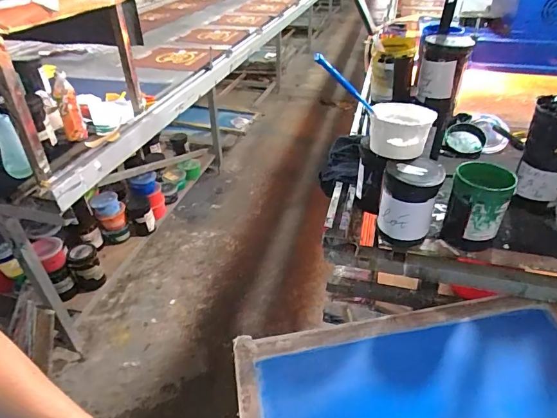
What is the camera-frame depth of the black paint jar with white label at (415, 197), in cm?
81.5
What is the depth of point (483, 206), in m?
0.743
